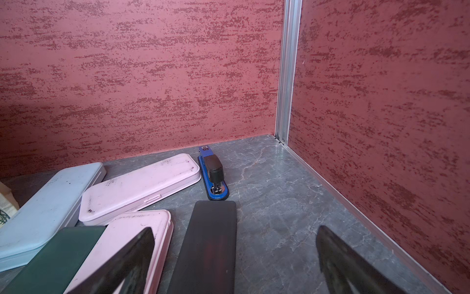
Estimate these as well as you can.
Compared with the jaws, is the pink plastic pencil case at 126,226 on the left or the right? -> From the hand's current position, the pink plastic pencil case at 126,226 is to the left.
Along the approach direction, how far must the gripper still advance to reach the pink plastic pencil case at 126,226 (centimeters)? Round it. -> Along where the gripper points, the separation between its tips and the pink plastic pencil case at 126,226 is 10 centimeters.
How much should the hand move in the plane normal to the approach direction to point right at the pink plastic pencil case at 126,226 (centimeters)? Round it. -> In the end effector's frame, pointing the fingers straight at the pink plastic pencil case at 126,226 calls for a shift of 15 centimeters to the left and 11 centimeters down.
